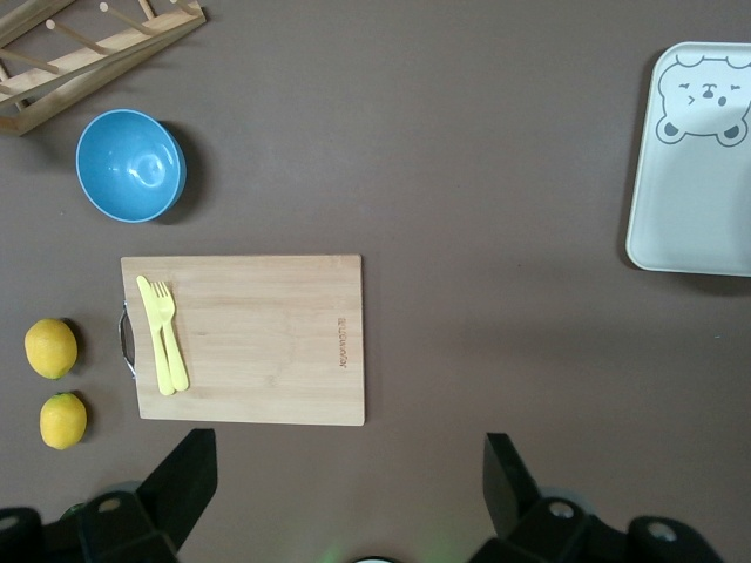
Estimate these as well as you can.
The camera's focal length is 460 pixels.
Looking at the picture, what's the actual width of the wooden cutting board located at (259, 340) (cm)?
32.7
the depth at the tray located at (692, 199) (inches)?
21.8
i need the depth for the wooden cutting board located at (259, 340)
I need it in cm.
62.2
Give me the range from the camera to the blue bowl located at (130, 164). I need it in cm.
58.5
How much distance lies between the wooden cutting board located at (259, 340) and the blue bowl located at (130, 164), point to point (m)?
0.283
